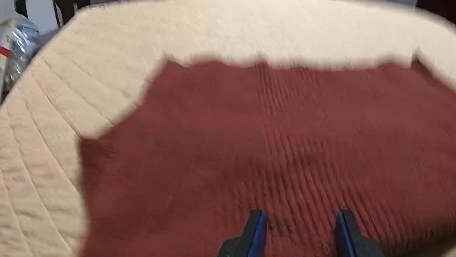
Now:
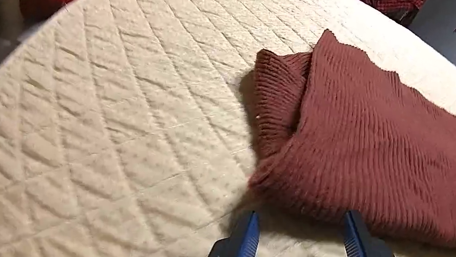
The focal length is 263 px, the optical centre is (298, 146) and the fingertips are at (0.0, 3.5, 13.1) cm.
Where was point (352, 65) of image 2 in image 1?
[193, 88]
